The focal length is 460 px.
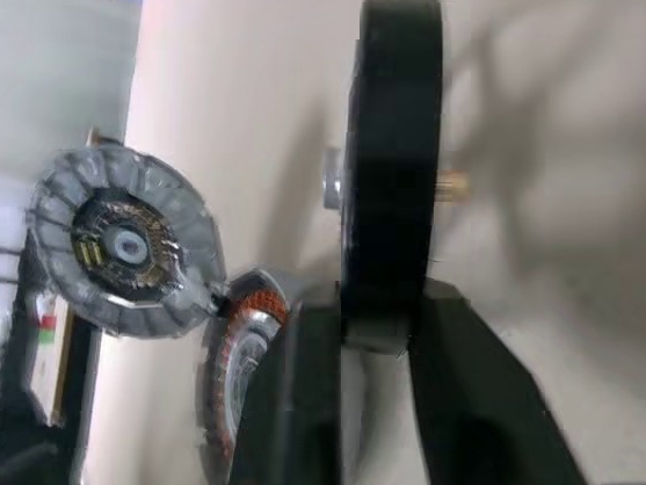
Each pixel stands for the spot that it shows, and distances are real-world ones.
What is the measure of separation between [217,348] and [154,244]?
0.176 ft

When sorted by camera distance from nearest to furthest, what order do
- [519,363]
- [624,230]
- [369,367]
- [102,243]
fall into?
[519,363], [624,230], [369,367], [102,243]

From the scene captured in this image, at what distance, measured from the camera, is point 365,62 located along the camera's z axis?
0.074 m

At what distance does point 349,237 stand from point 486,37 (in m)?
0.085

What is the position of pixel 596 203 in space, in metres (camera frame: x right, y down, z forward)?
(0.057, -0.008, 0.095)

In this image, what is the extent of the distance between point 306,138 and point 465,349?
0.476 ft

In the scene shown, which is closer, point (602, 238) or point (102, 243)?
point (602, 238)

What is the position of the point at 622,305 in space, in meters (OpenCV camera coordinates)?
(0.059, 0.012, 0.089)

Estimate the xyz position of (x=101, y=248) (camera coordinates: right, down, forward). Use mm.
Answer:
(-99, 3, 200)

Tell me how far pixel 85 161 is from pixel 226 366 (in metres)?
0.102

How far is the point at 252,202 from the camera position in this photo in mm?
237

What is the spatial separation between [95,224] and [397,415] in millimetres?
148

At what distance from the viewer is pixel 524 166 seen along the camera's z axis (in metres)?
0.110

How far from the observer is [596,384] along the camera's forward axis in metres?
0.091

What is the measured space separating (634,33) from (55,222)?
8.27 inches

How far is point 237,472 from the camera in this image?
0.055 meters

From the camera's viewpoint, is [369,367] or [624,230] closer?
[624,230]

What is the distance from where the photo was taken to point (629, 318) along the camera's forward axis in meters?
0.088

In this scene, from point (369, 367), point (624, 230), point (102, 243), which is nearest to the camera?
point (624, 230)

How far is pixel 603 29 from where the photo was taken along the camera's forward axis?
9.8cm

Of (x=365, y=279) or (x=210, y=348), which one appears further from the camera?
(x=210, y=348)

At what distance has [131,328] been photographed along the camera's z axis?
21.1cm

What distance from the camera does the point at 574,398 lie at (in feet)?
0.309
